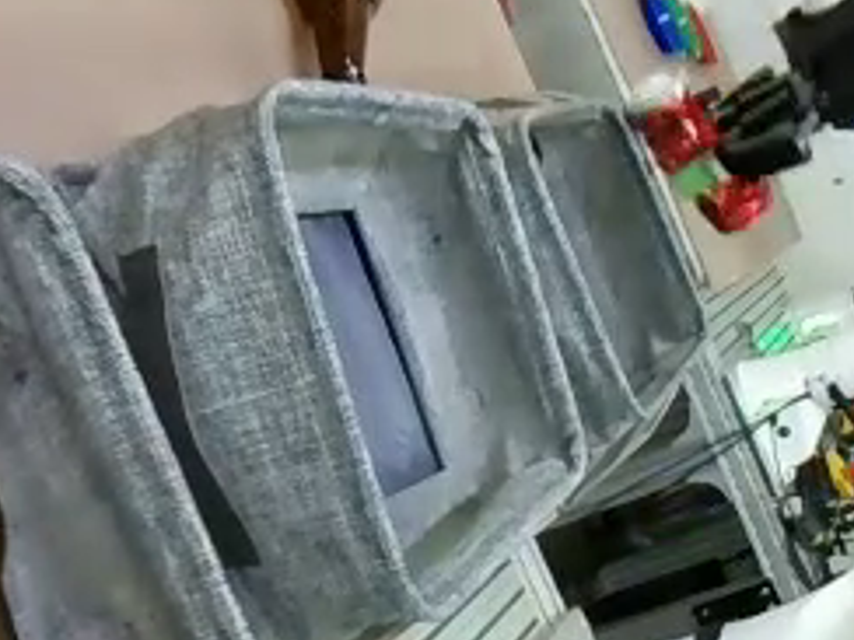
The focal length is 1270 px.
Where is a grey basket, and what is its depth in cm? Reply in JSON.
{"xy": [197, 211], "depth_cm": 45.4}
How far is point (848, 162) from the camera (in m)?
3.162
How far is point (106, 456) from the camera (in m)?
0.406
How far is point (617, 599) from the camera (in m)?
2.419
